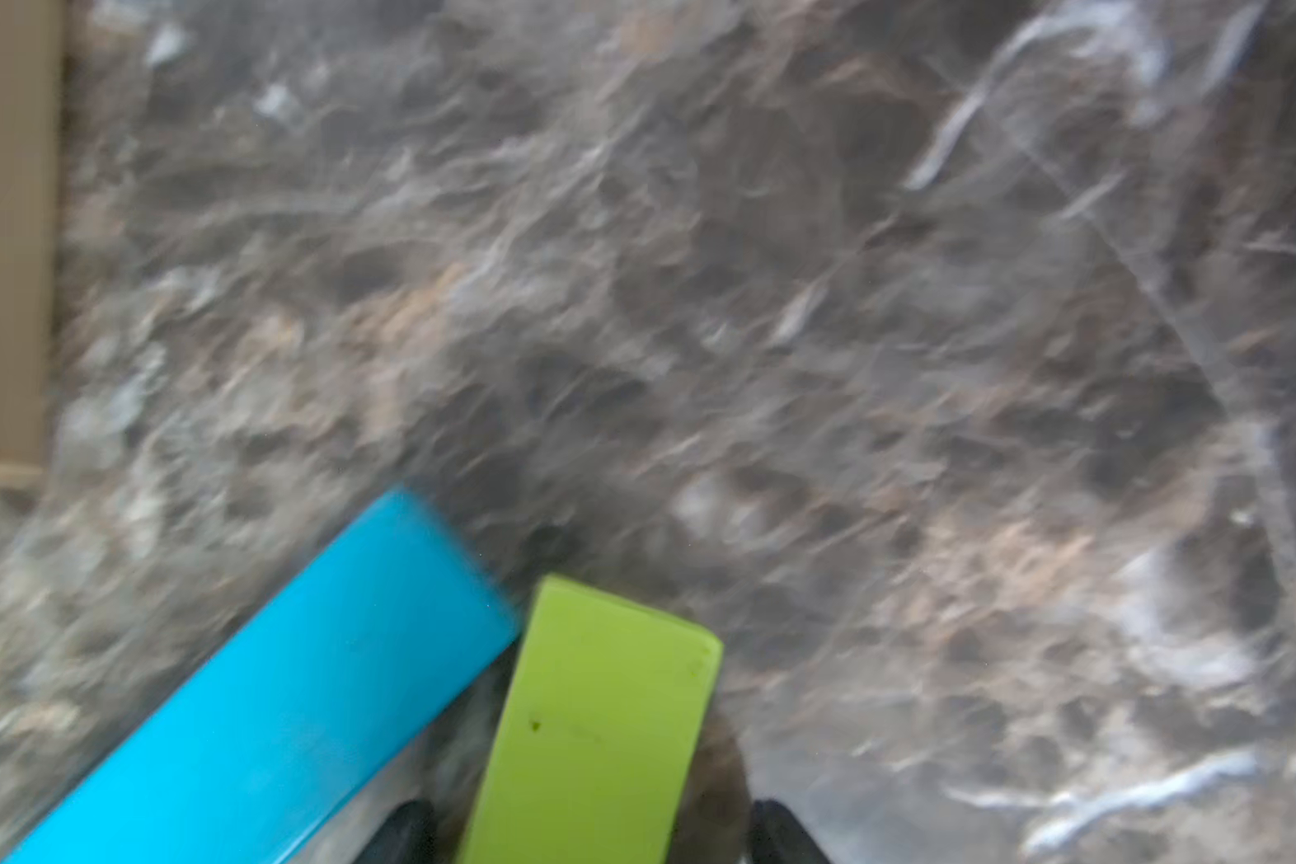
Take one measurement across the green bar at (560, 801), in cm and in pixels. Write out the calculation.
Actual size: about 2.9 cm
Edges: (483, 777), (670, 836)
Apparent size = sqrt((670 - 483)^2 + (836 - 777)^2) = 196 px
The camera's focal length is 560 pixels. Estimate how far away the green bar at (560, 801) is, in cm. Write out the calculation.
Distance = focal length * actual size / apparent size = 560 * 2.9 / 196 = 8.3 cm
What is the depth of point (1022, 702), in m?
0.104
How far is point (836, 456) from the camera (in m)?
0.104
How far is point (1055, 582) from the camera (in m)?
0.106
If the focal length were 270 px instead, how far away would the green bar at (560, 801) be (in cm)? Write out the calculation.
Distance = focal length * actual size / apparent size = 270 * 2.9 / 196 = 4.0 cm
